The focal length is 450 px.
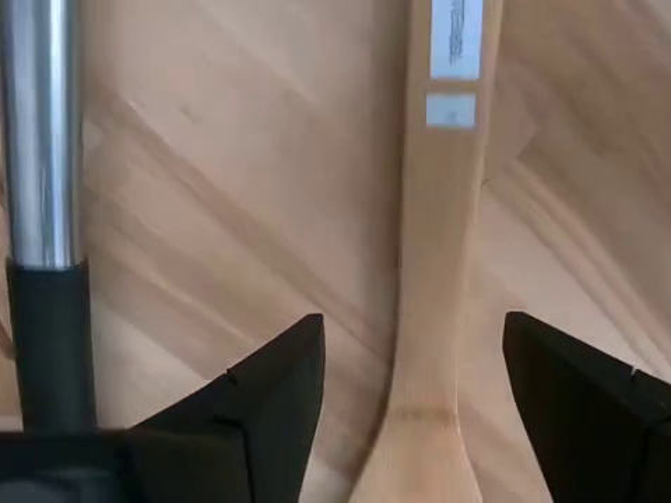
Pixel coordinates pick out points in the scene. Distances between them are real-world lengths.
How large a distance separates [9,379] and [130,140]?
85mm

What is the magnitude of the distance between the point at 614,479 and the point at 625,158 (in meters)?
0.095

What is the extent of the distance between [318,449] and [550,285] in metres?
0.096

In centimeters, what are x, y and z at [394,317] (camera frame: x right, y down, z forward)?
(1.9, 2.1, 14.1)

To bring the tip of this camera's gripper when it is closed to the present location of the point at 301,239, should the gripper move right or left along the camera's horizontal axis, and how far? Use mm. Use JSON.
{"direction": "left", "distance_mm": 31}

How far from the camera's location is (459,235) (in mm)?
127

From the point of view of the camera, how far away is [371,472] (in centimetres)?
15.2

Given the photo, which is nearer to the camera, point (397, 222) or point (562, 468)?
point (562, 468)

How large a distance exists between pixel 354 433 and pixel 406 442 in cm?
1.8

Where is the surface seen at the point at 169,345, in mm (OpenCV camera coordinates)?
(-53, 31, 152)

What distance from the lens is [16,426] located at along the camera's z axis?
0.159 meters

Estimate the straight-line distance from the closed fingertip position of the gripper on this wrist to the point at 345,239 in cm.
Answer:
4.0

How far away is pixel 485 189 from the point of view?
0.421ft

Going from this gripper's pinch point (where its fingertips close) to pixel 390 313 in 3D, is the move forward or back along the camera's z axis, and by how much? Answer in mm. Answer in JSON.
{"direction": "forward", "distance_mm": 34}

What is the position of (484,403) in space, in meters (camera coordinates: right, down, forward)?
(0.051, 0.052, 0.149)

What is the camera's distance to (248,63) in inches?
4.93

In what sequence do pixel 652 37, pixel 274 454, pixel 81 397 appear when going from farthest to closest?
pixel 81 397 → pixel 652 37 → pixel 274 454

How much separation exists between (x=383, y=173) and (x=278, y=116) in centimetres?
3.3

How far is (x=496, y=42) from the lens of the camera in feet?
0.381

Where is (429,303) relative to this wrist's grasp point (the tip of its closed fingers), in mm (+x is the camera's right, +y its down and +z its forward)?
(7, -3, 26)

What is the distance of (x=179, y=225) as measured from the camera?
5.50 inches

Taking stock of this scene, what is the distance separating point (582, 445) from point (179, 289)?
11.8cm

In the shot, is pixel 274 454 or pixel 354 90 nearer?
pixel 274 454

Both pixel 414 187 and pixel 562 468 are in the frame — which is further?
pixel 414 187

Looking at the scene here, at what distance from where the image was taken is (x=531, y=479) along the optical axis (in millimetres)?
157

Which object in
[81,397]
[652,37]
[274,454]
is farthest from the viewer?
[81,397]

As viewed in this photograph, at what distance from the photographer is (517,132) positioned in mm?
123
